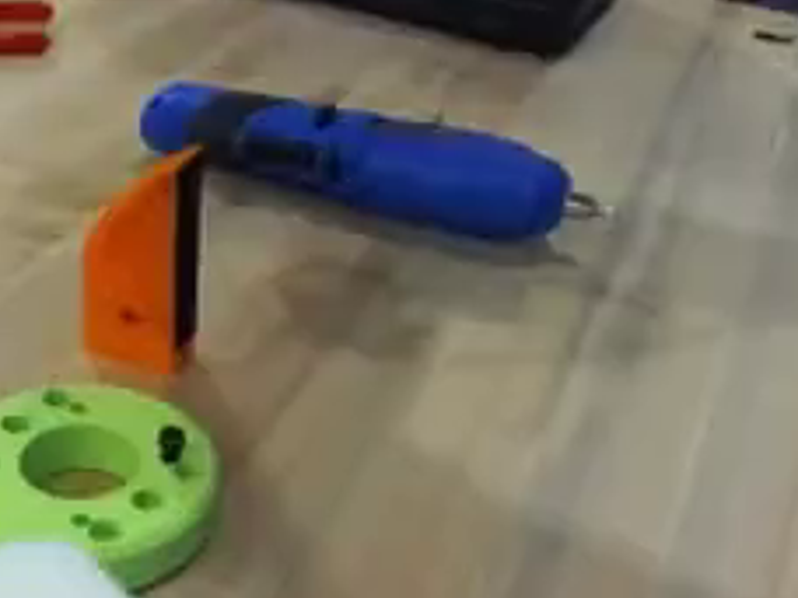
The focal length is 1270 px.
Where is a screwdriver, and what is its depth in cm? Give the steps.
Pixel: (435, 176)
Edges: (141, 117), (601, 209)
Size in the image = √((601 − 141)² + (209 − 117)²) = 469 px
Actual size ≈ 22.8 cm
Depth = focal length × actual size ÷ size in the image = 1270 × 22.8 ÷ 469 = 61.7 cm
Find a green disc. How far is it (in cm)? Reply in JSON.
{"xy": [78, 463], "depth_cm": 42.8}
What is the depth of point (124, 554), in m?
0.377
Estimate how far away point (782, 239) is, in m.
0.625
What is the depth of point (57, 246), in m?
0.557
